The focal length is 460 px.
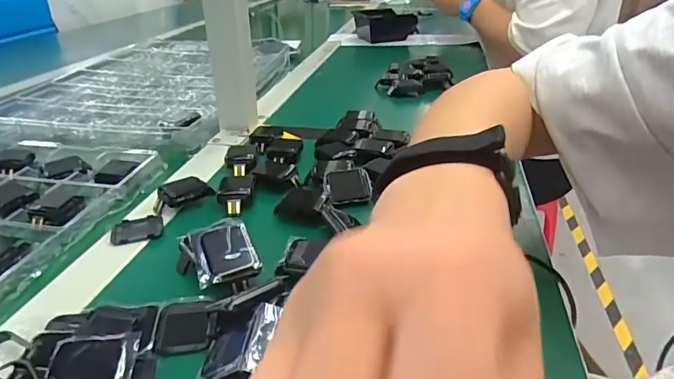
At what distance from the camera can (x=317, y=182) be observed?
1.388ft

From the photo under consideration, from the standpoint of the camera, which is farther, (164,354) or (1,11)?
(1,11)

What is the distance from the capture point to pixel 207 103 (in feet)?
2.094

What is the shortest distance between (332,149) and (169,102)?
1.002 ft

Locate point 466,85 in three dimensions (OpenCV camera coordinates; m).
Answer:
(0.093, -0.075, 0.333)

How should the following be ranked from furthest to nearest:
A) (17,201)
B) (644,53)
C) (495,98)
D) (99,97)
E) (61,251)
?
(99,97) > (17,201) > (61,251) > (495,98) > (644,53)

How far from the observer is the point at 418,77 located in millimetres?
695

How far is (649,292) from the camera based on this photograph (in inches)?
22.47

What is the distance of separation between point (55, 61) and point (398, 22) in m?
1.036

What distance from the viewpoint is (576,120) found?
275 mm

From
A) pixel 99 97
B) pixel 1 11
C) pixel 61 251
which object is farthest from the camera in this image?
pixel 1 11

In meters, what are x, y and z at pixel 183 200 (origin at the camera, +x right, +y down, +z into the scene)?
(-0.133, 0.010, 0.391)

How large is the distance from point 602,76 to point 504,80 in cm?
6.5

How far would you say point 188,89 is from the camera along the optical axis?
2.202ft

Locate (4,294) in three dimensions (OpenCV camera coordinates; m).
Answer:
(-0.230, 0.073, 0.310)

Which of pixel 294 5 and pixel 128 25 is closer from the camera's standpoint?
pixel 128 25

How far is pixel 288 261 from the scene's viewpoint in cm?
31.0

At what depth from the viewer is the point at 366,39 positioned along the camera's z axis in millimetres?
1050

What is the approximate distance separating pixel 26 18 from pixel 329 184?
4.605 feet

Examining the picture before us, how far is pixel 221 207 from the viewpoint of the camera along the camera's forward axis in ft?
1.279

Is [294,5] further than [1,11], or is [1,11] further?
[294,5]

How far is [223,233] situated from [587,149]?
0.236 meters

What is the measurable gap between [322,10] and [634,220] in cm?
191.2
